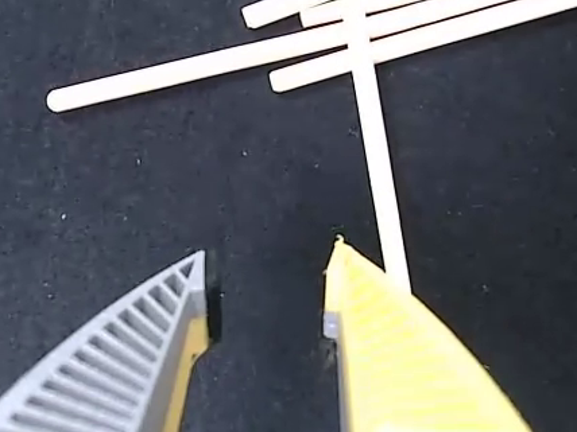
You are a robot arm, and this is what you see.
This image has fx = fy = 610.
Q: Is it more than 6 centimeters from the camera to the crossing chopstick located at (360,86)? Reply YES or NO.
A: YES
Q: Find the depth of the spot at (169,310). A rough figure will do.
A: The spot at (169,310) sits about 11 centimeters away.
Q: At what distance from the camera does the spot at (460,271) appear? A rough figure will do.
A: Somewhere near 16 centimeters.
